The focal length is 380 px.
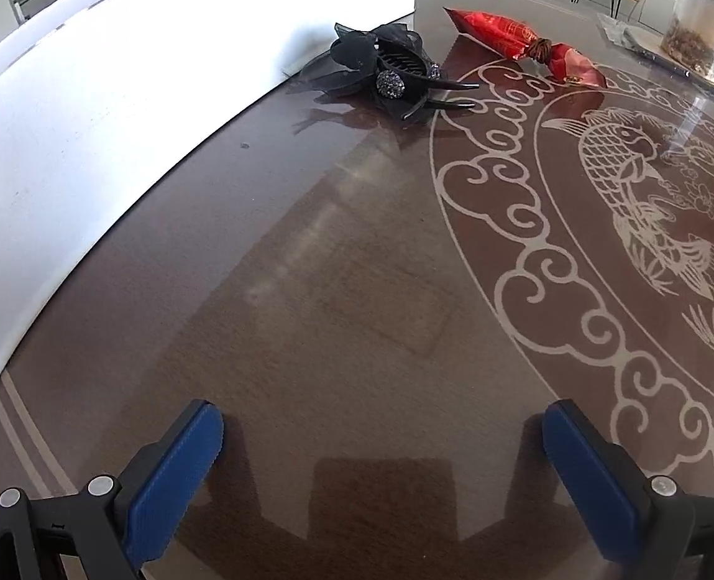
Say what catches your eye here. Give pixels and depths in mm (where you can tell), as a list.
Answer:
- glass-topped table [327, 299]
- white board [79, 112]: 117 mm

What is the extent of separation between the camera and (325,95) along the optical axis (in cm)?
20.6

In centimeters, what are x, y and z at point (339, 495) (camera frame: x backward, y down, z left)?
(-10.4, 6.2, 0.6)

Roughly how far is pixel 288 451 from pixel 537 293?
0.105 metres

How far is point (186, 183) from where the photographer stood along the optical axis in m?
0.175

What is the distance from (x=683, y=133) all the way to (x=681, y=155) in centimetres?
3.9

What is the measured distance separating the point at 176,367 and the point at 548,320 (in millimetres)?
137

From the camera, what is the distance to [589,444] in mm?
78

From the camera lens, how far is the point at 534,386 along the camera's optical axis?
0.115 m

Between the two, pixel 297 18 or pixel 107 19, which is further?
pixel 297 18

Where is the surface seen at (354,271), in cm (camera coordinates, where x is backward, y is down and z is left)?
(-14.2, -0.7, 0.1)

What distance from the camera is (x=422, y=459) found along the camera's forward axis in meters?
0.107

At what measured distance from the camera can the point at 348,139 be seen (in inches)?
7.17

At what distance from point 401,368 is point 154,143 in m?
0.157

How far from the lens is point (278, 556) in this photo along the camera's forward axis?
0.094 meters

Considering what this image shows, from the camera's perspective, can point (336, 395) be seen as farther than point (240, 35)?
No

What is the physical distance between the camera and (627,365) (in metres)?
0.115

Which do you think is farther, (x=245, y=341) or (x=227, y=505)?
(x=245, y=341)
